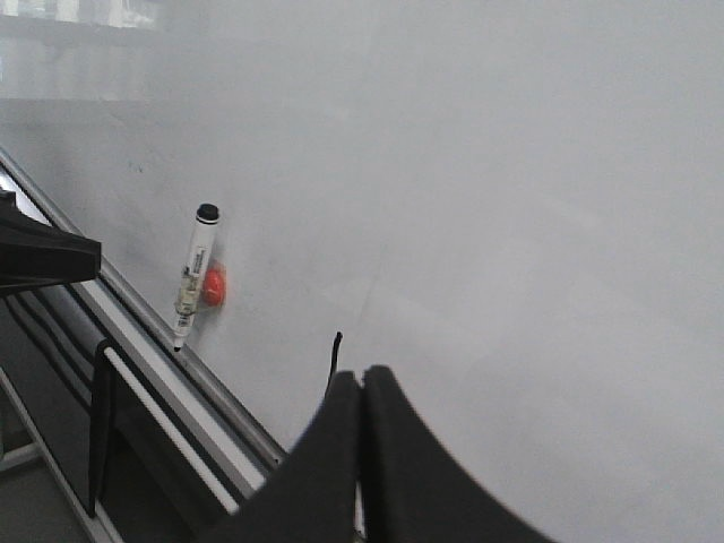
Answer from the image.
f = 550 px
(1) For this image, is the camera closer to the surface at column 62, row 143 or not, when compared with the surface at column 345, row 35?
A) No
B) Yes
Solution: A
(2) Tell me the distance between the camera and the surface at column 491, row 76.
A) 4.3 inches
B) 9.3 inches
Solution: B
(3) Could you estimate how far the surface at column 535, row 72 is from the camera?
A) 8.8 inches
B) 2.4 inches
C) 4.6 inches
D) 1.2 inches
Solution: A
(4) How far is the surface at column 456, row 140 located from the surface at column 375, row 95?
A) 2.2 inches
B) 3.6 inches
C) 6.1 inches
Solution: A
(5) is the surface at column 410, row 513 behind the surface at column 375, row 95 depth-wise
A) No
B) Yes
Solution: A
